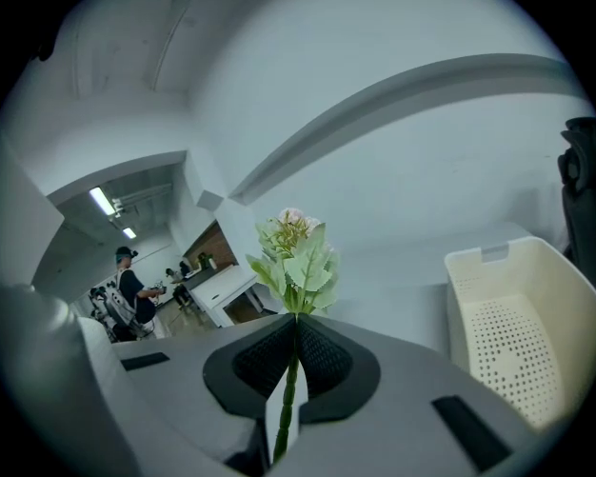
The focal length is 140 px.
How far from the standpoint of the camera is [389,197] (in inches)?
27.05

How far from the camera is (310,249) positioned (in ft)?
0.450

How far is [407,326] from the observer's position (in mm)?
259

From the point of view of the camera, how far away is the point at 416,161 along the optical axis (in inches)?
21.33

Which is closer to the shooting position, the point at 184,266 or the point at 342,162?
the point at 342,162

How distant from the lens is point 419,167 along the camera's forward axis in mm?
544

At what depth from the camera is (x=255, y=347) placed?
69mm

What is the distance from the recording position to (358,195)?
2.558ft

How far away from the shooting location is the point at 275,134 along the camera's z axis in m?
0.748

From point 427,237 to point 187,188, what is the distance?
2817 millimetres

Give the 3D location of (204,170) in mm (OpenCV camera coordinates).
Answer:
(-862, -624, 1124)

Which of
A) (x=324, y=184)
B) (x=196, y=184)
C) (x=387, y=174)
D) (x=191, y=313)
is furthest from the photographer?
(x=191, y=313)

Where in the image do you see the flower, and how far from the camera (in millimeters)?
(295, 257), 135 millimeters

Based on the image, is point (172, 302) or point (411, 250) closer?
point (411, 250)

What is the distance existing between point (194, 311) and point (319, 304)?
11.998 ft

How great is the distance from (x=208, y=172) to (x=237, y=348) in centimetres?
150.5

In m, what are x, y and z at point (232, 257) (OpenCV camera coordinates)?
(-0.974, 0.283, 2.037)

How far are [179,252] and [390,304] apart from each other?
5.806 m

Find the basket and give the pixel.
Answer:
(527,308)
